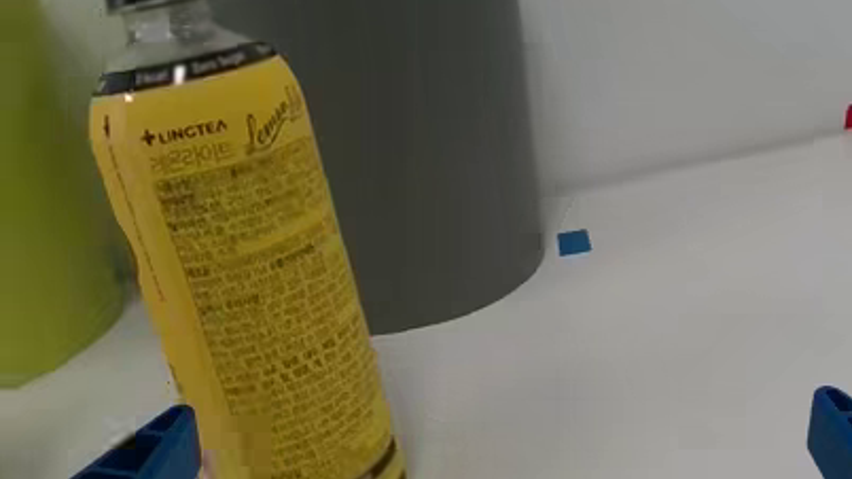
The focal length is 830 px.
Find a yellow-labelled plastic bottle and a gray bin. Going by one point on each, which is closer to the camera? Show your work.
Yellow-labelled plastic bottle: at (253, 316), depth ≈ 24.2 cm
Gray bin: at (382, 83), depth ≈ 38.9 cm
Comparison: 24.2 < 38.9
Answer: yellow-labelled plastic bottle
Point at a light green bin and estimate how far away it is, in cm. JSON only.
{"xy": [45, 191], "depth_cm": 48.0}
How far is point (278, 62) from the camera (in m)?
0.25
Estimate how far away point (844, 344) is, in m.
0.34
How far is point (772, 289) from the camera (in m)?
0.40
